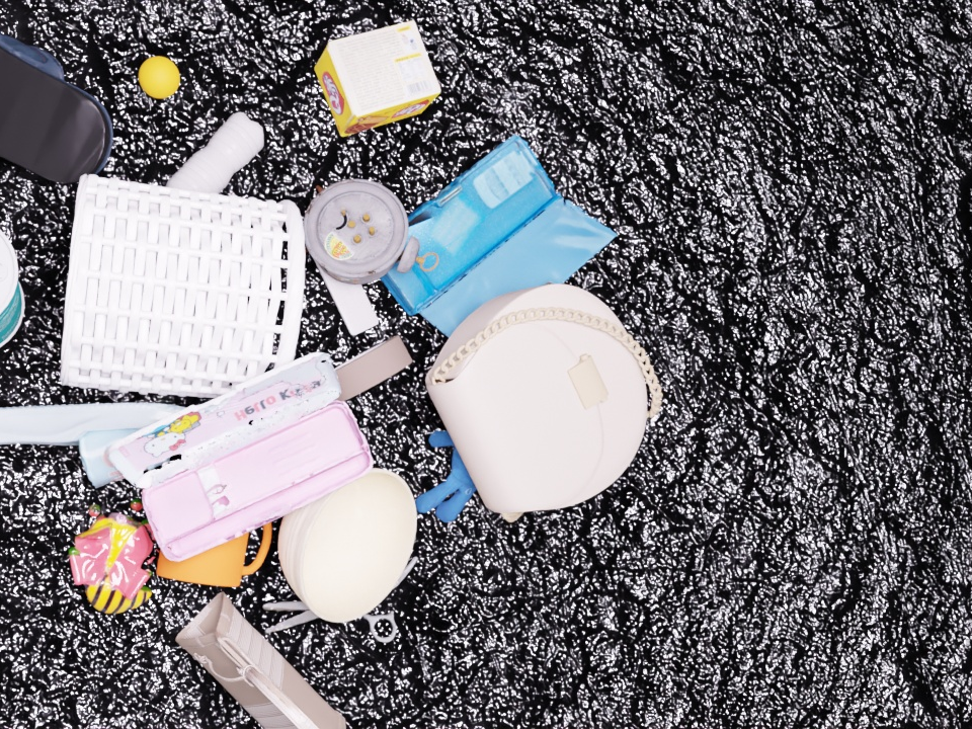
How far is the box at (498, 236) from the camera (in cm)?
100.6
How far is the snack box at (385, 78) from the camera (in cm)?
98.4
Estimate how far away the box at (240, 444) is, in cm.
78.8
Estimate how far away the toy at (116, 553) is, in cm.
85.7
